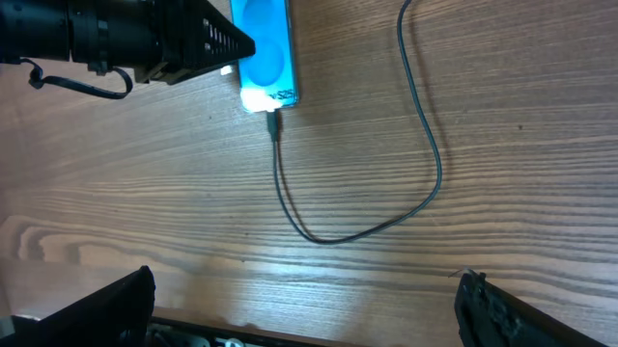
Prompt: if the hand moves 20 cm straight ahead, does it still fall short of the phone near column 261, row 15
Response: Yes.

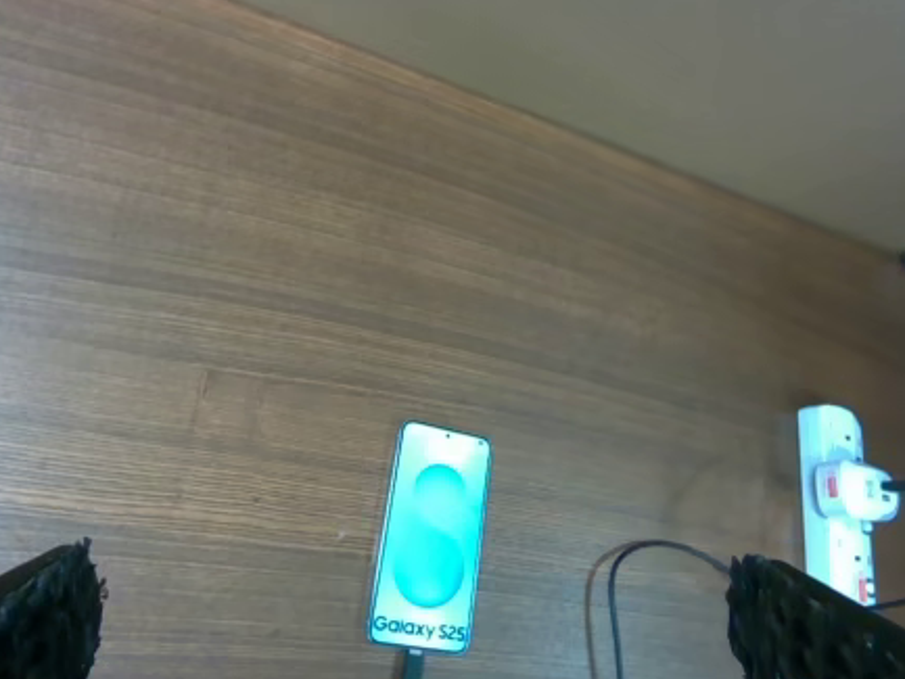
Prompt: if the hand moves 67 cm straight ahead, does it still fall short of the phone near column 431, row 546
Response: No.

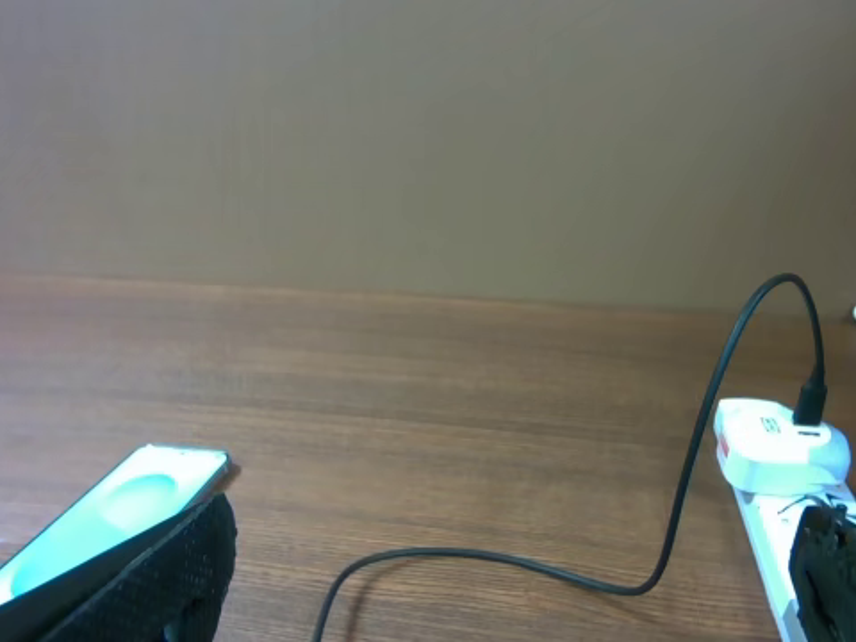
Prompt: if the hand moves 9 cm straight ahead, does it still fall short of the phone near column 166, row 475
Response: Yes.

